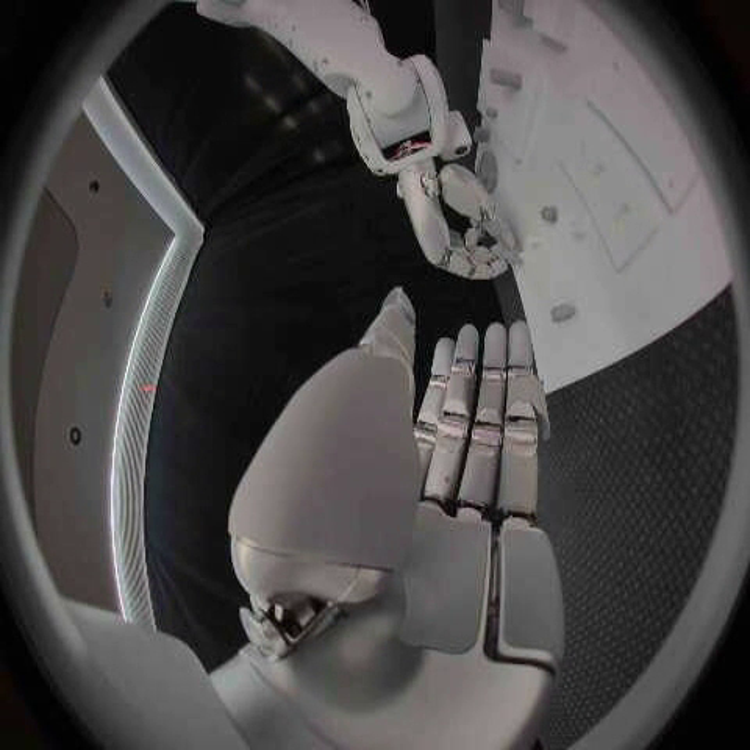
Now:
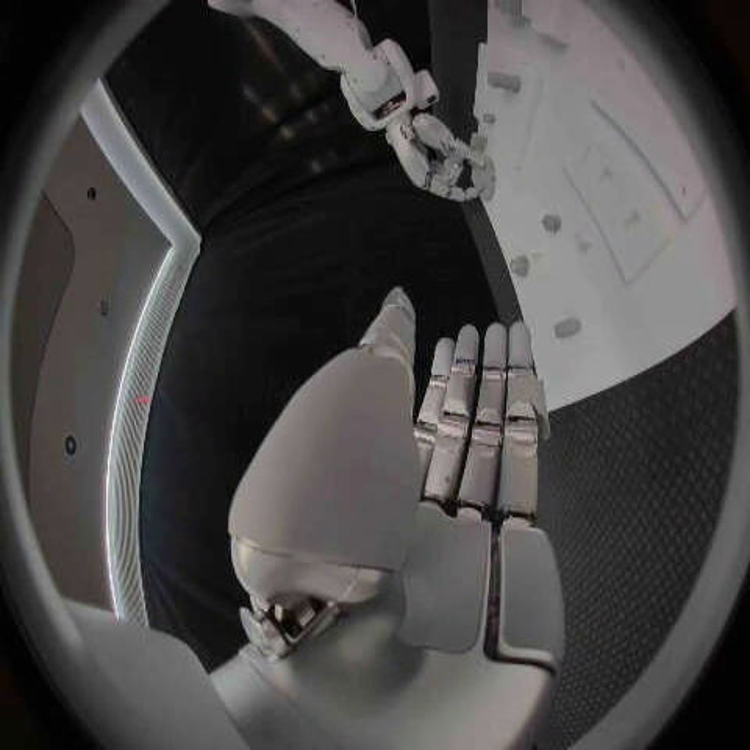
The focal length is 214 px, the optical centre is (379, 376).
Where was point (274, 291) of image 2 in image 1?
[277, 280]
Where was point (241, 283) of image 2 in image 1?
[244, 273]
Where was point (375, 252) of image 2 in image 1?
[378, 242]
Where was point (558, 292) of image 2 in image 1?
[555, 280]
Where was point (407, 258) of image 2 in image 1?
[409, 248]
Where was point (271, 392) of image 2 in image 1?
[275, 380]
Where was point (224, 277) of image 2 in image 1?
[227, 267]
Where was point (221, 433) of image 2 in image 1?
[225, 421]
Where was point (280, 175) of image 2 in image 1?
[283, 166]
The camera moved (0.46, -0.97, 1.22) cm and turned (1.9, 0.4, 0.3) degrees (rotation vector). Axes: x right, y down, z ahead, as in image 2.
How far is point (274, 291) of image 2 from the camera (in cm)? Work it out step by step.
Match in image 1: (277, 280)
Lens distortion: too large to triangulate
Estimated depth: about 86.9 cm
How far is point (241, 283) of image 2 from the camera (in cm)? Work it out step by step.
Match in image 1: (244, 273)
Lens distortion: too large to triangulate
Estimated depth: about 96.3 cm
